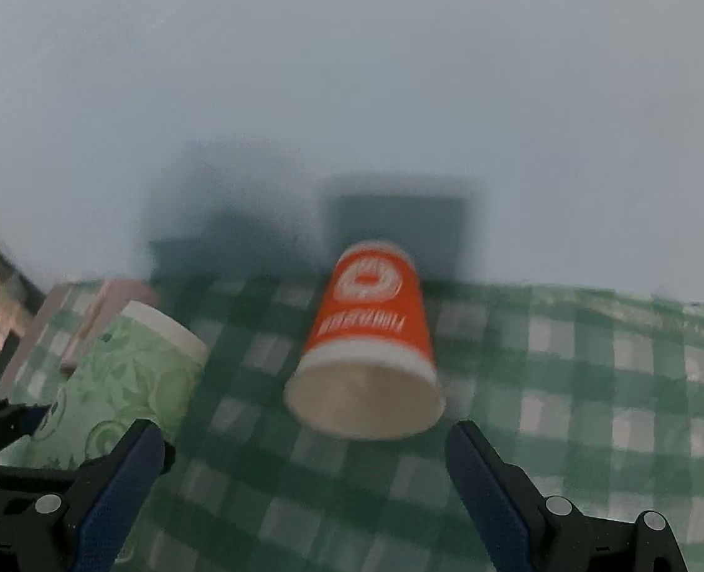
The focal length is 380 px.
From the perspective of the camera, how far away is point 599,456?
188 millimetres

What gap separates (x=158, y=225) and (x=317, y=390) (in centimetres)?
21.5

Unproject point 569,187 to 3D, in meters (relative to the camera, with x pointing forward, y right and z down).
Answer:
(0.200, 0.132, -0.062)

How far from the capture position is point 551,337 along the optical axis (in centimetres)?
24.9

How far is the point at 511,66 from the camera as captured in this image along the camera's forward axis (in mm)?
157

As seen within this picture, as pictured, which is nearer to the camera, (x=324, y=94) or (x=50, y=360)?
(x=324, y=94)

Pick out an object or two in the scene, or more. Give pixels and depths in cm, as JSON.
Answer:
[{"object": "green checked cloth", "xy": [570, 417], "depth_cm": 21.0}, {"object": "orange paper cup", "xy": [368, 343], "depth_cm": 18.4}]

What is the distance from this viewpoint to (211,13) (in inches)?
6.26

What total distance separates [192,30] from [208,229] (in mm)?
171

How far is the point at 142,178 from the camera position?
0.268 m

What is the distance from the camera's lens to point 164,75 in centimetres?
19.3

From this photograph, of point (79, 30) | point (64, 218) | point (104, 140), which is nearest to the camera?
point (79, 30)

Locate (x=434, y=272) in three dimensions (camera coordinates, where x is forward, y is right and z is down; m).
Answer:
(0.290, 0.063, -0.011)

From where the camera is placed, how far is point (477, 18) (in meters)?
0.142

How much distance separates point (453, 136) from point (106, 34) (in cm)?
22.1

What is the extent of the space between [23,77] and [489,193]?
358 mm

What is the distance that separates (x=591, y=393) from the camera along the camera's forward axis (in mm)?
216

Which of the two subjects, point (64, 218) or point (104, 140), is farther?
point (64, 218)
